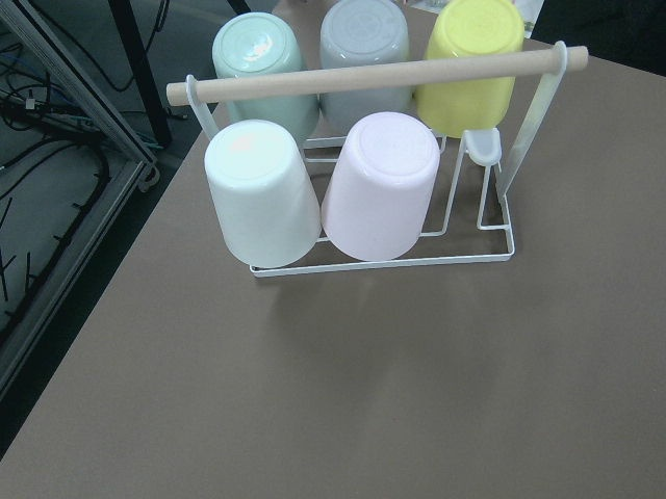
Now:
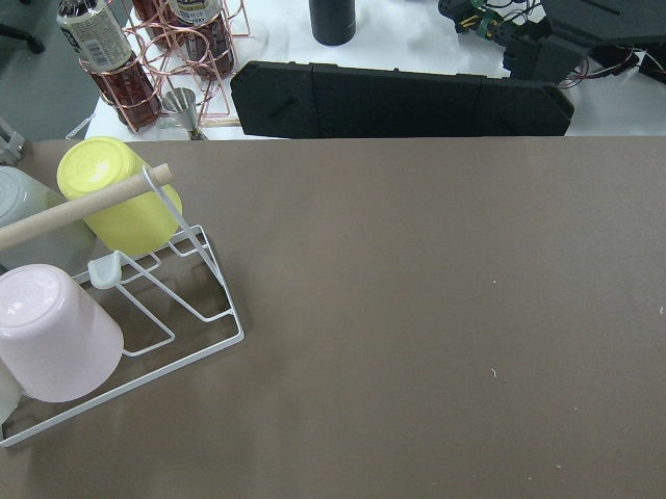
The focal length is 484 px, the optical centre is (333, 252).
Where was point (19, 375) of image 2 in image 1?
[343, 221]
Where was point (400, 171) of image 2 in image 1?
out of view
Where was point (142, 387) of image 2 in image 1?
[394, 269]
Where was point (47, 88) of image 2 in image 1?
out of view
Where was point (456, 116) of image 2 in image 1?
out of view
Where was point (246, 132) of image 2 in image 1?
[534, 37]
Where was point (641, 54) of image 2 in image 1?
out of view
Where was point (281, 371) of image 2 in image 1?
[542, 306]
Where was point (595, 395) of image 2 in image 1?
out of view
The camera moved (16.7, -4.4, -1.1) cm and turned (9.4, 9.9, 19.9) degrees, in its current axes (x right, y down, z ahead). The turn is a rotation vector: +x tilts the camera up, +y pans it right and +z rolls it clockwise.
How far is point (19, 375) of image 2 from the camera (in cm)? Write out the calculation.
Match in image 1: (343, 221)
Lens distortion: small
Corrected for the turn = (343, 221) rotated by (-9.4, -9.9, -19.9) degrees = (263, 312)
Parallax in x = 263 - 19 = 244 px
Pixels from centre = 263 - 333 = -70 px
Depth = (focal length * move right - pixels from centre * move ahead) / parallax = (484 * 16.7 - (-70) * (-1.1)) / 244 = (8082.8 - 77) / 244 = 8005.8 / 244 = 32.8 cm
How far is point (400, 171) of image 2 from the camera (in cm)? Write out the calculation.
Match in image 1: out of view, so can't triangulate
Depth by eye ~ 52.3 cm
